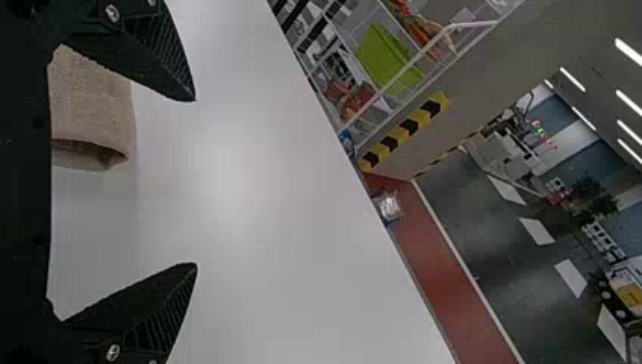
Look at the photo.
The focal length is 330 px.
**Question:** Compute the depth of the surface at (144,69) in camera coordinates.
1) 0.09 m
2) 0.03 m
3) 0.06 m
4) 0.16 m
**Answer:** 4)

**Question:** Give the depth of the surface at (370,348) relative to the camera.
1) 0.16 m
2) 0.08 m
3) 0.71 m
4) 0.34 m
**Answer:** 4)

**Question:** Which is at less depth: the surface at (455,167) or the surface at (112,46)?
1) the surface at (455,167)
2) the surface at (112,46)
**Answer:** 2)

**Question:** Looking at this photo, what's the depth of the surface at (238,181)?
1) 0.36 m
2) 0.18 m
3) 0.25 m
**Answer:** 1)

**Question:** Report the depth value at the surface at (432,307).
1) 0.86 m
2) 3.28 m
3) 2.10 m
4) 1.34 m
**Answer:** 3)

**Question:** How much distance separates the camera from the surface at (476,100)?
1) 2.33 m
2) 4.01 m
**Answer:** 1)

